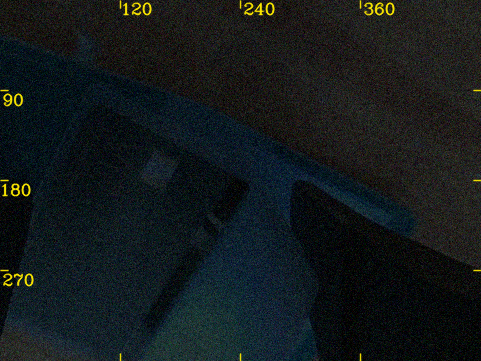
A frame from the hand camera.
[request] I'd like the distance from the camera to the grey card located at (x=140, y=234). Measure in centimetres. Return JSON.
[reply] {"value_cm": 13.6}
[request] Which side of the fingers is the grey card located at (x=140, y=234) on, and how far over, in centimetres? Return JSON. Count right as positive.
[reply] {"right_cm": -0.5}
